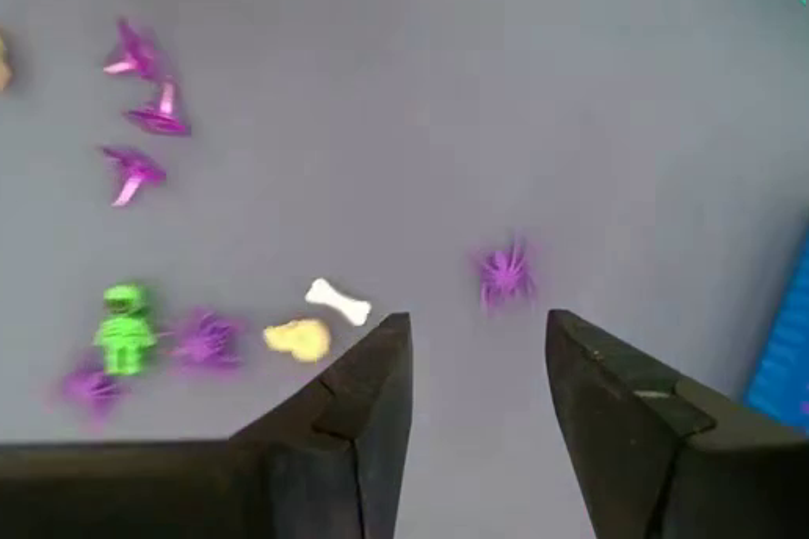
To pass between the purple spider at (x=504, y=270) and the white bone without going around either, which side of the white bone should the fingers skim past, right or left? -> right
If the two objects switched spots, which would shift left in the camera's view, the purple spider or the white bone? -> the purple spider
